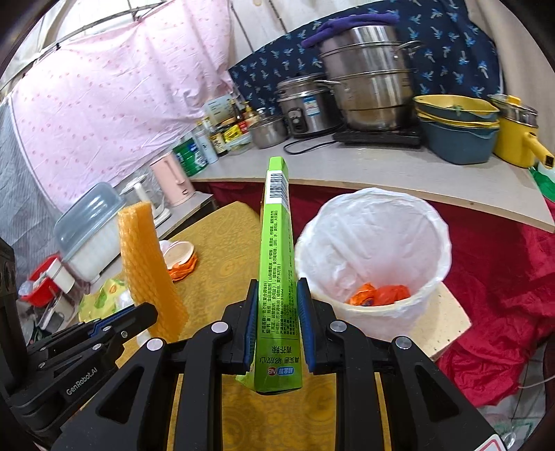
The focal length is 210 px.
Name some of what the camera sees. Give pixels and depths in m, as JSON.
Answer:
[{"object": "tall green carton", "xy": [278, 271], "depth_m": 0.116}, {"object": "bin", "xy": [375, 243], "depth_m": 0.438}]

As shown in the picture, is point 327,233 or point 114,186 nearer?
point 327,233

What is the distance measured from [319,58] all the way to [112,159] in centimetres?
108.9

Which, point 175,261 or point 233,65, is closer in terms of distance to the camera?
point 175,261

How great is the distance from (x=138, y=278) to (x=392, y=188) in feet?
1.38

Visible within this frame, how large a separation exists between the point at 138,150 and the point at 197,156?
1.067 feet

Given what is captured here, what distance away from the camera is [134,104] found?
2.485ft

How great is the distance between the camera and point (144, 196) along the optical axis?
0.74m

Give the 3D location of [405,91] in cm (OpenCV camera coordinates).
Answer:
(34.2, -38.4, 41.3)

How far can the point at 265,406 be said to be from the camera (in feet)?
0.61

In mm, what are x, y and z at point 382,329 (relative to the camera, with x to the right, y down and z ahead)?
(132, 123, 233)

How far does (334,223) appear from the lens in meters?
0.41

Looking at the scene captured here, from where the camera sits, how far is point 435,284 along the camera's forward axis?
20.2 centimetres

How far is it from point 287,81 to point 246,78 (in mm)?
568

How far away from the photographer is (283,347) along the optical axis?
0.314 feet

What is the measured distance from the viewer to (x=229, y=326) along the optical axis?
0.08 metres

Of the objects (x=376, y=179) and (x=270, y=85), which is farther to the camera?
(x=270, y=85)

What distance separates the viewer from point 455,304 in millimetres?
372
